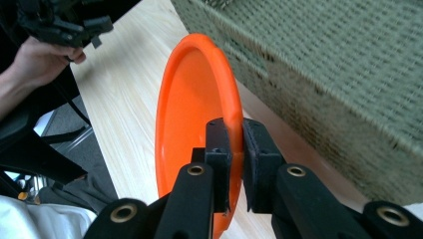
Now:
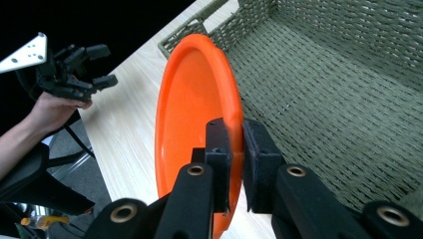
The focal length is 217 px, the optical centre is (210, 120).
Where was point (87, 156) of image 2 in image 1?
[86, 134]
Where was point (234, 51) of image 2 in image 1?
out of view
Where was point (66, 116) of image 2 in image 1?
[56, 70]
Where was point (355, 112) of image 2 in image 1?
[394, 53]
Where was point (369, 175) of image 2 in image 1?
[413, 123]
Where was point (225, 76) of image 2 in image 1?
moved
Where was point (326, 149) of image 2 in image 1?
[357, 96]
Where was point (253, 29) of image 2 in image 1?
out of view
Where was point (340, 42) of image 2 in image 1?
out of view
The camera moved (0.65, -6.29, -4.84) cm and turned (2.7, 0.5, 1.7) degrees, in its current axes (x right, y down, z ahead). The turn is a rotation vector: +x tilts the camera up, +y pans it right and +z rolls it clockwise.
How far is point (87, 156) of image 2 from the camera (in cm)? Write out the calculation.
Match in image 1: (86, 134)
Lens distortion: small
Without the rotation = (86, 134) rotated by (-2.7, -0.5, -1.7) degrees = (84, 148)
Shift in y = 148 − 156 = -8 px, too small to triangulate
Estimated depth ≈ 152.5 cm
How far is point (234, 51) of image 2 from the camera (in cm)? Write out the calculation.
Match in image 1: out of view, so can't triangulate
Estimated depth ≈ 44.9 cm
